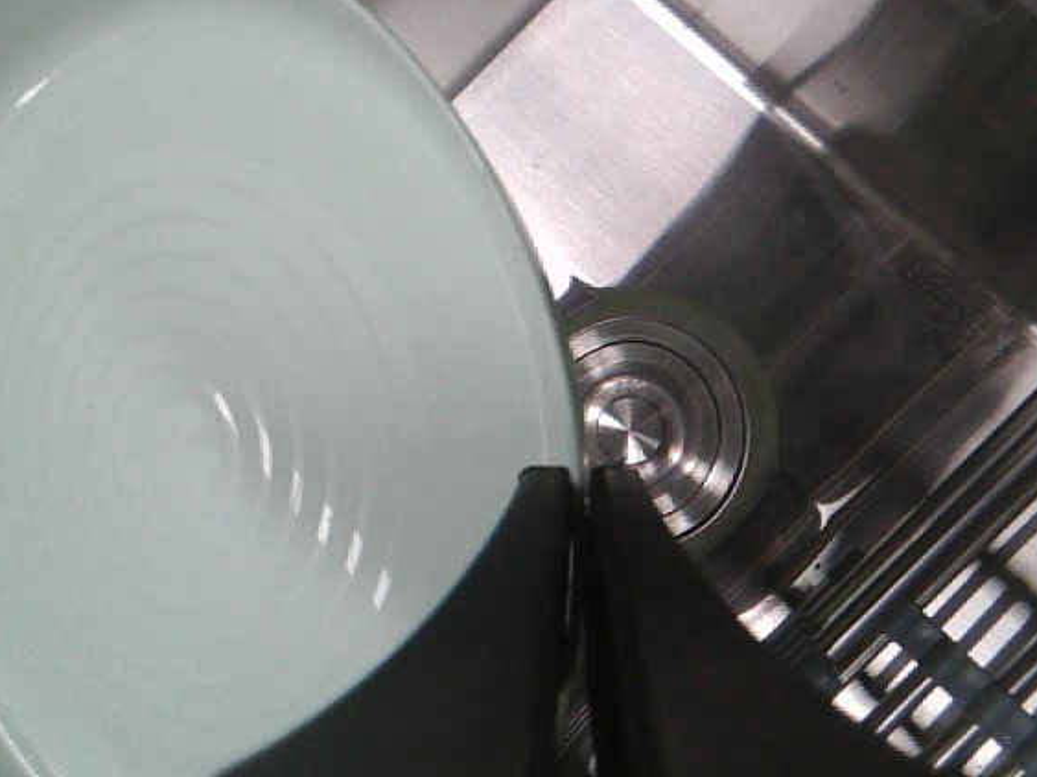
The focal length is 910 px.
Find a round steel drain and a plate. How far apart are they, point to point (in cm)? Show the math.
Round steel drain: at (676, 404), depth ≈ 44.4 cm
Plate: at (282, 380), depth ≈ 15.0 cm
Offset in the image plane ≈ 10.0 cm
Depth offset = 44.4 − 15.0 = 29.4 cm
Total distance = √(offset in the image plane² + depth offset²) = √(10.0² + 29.4²) = 31.1 cm
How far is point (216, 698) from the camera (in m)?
0.16
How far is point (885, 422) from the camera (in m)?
0.42
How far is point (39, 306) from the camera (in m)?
0.17
